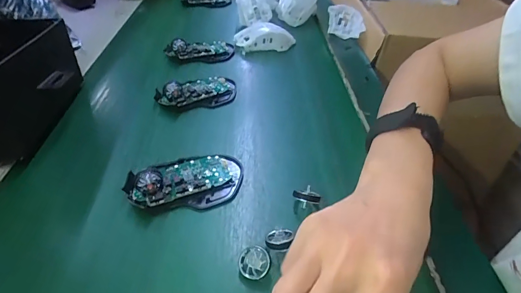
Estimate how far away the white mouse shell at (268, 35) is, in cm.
61.6
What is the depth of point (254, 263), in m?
0.275
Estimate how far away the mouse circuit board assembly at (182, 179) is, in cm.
35.2
